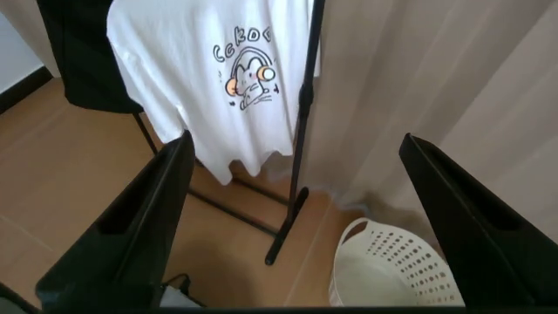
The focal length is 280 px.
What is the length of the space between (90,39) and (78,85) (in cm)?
15.7

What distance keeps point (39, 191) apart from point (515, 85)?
1789 mm

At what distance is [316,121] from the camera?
97.1 cm

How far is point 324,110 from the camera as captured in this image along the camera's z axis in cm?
91.1

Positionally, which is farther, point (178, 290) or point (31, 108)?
point (31, 108)

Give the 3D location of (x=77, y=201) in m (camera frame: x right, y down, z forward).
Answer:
(-0.921, 0.204, 1.298)

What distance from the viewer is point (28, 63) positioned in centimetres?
161.7

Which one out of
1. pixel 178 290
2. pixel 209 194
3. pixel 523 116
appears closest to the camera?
pixel 523 116

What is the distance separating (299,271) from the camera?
1.157 m

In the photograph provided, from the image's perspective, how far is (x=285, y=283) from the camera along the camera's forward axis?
1132mm

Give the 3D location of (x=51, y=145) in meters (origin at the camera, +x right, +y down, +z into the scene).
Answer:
(-1.160, -0.061, 1.450)

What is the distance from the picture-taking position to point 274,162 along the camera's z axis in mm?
1420

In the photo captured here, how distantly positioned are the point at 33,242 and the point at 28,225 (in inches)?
3.46

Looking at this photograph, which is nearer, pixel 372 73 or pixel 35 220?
pixel 372 73

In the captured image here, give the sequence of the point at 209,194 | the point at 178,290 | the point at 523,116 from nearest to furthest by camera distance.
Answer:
1. the point at 523,116
2. the point at 178,290
3. the point at 209,194

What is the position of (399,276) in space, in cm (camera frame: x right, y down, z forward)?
(48.8, 46.9, 110.2)

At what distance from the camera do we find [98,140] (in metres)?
1.482

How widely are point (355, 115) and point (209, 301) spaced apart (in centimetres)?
87.4

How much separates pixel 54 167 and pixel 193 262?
878 millimetres

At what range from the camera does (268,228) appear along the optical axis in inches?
48.73

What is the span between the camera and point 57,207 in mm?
1279

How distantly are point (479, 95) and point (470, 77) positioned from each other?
55 millimetres

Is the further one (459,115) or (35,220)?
(35,220)
